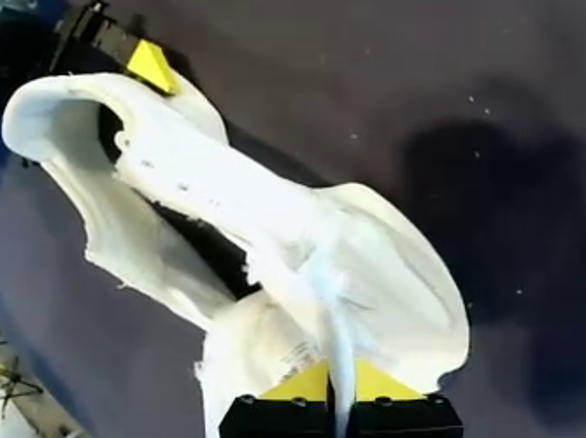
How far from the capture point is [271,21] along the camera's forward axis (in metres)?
0.22

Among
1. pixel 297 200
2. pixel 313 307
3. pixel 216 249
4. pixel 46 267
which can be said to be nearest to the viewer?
pixel 313 307

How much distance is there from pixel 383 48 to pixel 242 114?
0.10 meters

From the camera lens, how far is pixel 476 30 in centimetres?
17.8

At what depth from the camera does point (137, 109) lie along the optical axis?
15.7 cm

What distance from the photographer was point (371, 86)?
20.4 cm

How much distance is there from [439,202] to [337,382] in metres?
0.14

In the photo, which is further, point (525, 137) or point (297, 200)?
point (525, 137)

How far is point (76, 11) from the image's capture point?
7.73 inches

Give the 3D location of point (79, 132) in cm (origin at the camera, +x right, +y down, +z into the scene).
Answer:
(-14.1, -5.6, 20.8)

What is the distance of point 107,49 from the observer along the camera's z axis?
0.685 ft

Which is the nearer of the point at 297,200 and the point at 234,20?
the point at 297,200

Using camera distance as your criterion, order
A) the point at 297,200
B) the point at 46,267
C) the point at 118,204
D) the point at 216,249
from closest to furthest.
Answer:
the point at 297,200 → the point at 118,204 → the point at 216,249 → the point at 46,267

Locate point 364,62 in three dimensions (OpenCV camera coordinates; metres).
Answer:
(0.040, -0.094, 0.203)

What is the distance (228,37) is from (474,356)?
26.9 centimetres

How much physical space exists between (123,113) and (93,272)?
200 mm

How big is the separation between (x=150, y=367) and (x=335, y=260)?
0.815 feet

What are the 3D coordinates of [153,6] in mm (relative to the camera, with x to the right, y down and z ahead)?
(-116, -167, 243)

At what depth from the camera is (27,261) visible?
0.35m

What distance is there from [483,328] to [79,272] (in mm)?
343

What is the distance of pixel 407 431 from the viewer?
0.234ft

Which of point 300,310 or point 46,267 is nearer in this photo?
point 300,310

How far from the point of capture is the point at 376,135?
0.682 ft
